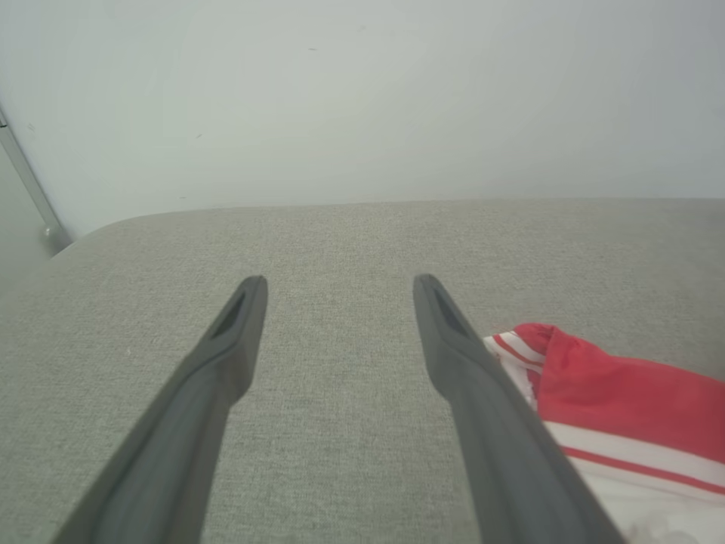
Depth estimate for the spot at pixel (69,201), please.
around 0.695 meters
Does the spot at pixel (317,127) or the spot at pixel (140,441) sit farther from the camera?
the spot at pixel (317,127)
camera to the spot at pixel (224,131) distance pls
around 0.603 meters
